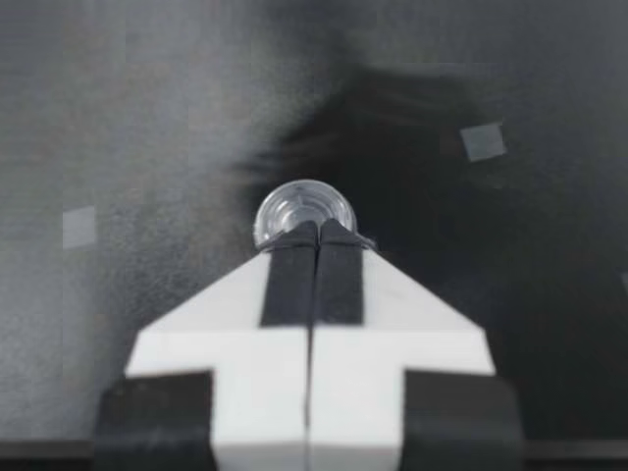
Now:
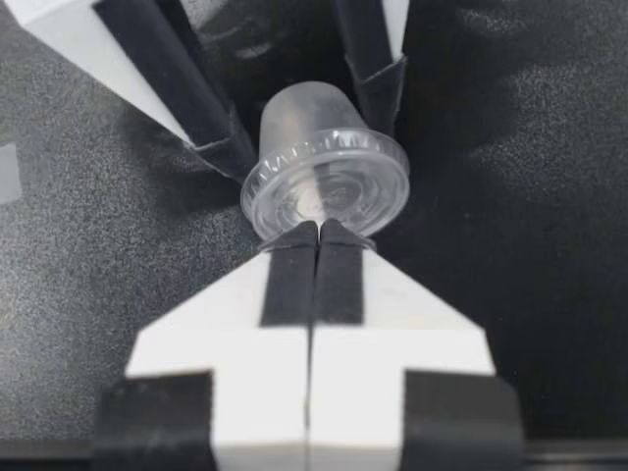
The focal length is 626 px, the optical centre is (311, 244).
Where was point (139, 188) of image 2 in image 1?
[179, 244]
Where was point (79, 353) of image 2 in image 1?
[125, 348]
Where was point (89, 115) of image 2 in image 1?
[150, 194]
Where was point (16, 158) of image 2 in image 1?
[93, 217]
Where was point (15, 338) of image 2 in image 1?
[80, 334]
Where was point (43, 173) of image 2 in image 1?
[113, 227]
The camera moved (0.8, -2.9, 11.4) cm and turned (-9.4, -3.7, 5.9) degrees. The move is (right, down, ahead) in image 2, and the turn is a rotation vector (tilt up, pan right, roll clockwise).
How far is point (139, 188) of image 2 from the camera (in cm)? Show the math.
Match in image 1: (179, 244)
Lens distortion: small
With the camera's turn undone = (179, 244) rotated by (9.4, 3.7, -5.9) degrees = (215, 153)
Shift in x = 215 - 139 = 76 px
Pixels from centre = 215 - 311 = -96 px
Depth = (focal length * move right - pixels from centre * move ahead) / shift = (626 * 0.8 - (-96) * 11.4) / 76 = (500.8 - (-1094.4)) / 76 = 1595.2 / 76 = 21.0 cm
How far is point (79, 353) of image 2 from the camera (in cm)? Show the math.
Match in image 1: (125, 348)
Lens distortion: small
With the camera's turn undone = (125, 348) rotated by (9.4, 3.7, -5.9) degrees = (177, 260)
Shift in x = 177 - 79 = 98 px
Pixels from centre = 177 - 311 = -134 px
Depth = (focal length * move right - pixels from centre * move ahead) / shift = (626 * 0.8 - (-134) * 11.4) / 98 = (500.8 - (-1527.6)) / 98 = 2028.4 / 98 = 20.7 cm
